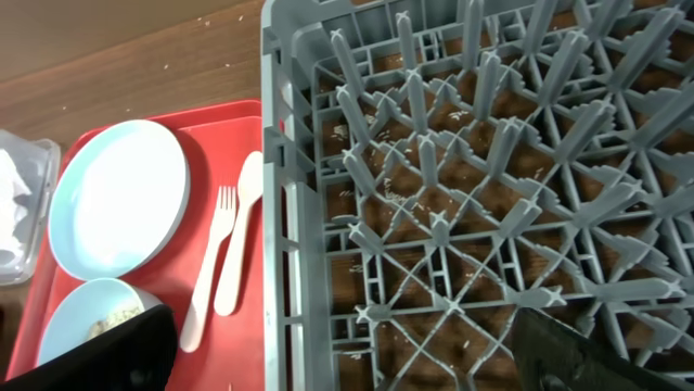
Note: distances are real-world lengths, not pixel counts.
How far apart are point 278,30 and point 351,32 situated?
0.077 metres

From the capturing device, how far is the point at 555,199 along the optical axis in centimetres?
26.1

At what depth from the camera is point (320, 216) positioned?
12.25 inches

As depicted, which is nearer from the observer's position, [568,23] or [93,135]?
[568,23]

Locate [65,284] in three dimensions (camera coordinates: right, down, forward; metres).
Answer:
(-0.309, 0.100, 0.387)

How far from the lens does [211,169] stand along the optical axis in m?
0.379

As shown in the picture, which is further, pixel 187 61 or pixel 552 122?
pixel 187 61

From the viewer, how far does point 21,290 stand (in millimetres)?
406

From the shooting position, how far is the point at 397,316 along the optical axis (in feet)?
0.915

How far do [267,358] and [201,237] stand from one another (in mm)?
188

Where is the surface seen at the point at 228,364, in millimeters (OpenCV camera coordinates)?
(-102, 150, 309)

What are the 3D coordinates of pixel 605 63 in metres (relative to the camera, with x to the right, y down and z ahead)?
(0.216, -0.108, 0.287)

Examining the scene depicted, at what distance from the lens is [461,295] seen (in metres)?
0.265

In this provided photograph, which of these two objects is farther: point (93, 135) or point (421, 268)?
point (93, 135)

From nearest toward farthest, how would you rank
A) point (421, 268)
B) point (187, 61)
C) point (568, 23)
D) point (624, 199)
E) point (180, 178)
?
1. point (624, 199)
2. point (421, 268)
3. point (568, 23)
4. point (180, 178)
5. point (187, 61)

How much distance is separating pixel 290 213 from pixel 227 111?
18.3cm

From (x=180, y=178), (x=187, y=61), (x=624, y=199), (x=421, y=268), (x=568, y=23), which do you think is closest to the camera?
(x=624, y=199)

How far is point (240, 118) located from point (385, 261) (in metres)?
0.224

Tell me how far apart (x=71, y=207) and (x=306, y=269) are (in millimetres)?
335

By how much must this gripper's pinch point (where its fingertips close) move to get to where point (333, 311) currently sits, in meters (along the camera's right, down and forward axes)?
(-0.009, 0.064, 0.203)

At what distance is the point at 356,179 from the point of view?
289 mm

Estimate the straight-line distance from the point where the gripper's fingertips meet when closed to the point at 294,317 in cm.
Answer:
15.0

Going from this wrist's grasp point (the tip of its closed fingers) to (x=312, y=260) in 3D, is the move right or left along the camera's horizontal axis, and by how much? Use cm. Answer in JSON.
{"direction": "left", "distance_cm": 2.4}

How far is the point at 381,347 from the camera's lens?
0.912 feet

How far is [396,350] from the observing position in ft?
0.900

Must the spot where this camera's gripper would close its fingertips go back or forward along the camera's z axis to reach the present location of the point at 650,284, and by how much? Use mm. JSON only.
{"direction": "forward", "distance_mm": 91}

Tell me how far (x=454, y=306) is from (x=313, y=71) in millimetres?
259
